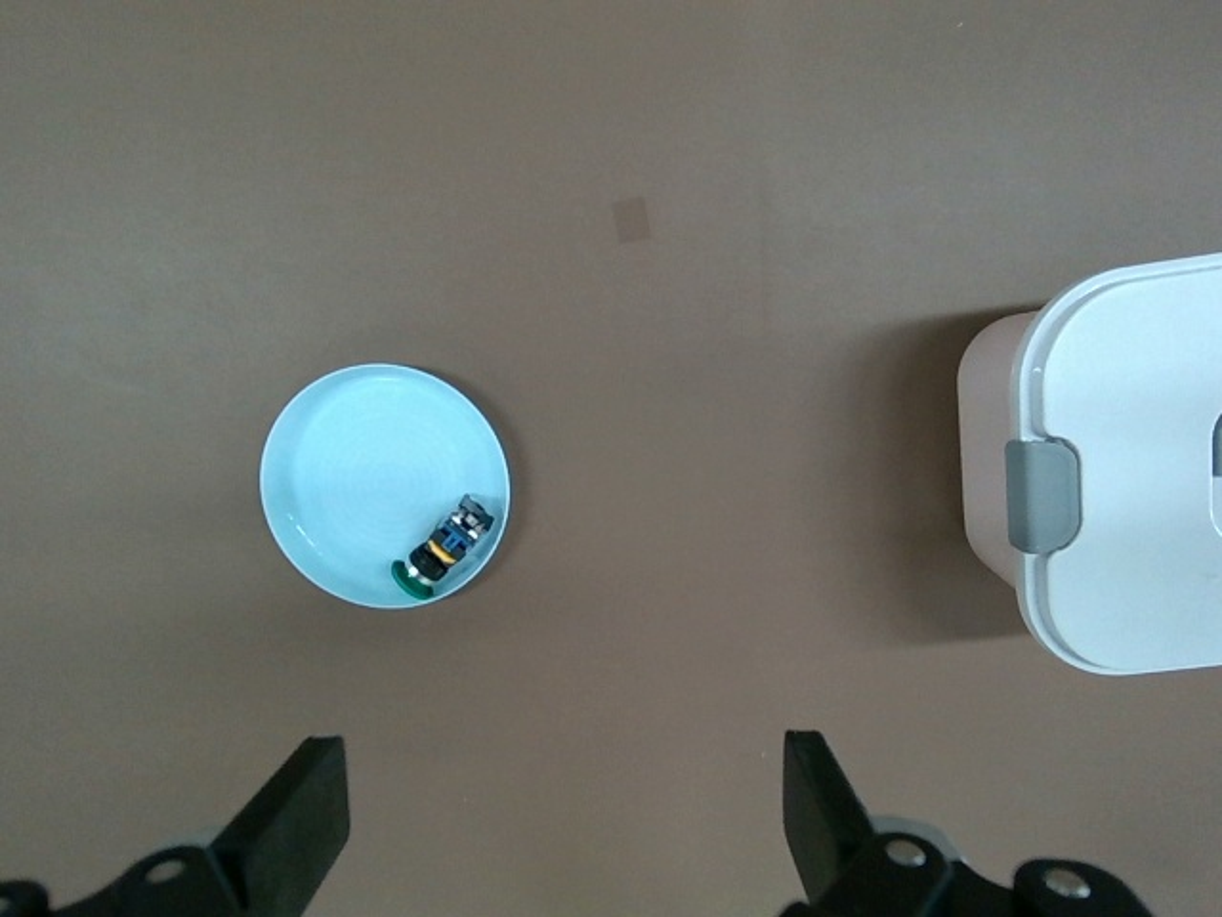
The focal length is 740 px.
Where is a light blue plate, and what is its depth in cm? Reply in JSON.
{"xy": [379, 447], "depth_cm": 55.7}
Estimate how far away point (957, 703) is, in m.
0.596
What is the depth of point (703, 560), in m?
0.575
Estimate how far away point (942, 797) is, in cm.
61.0
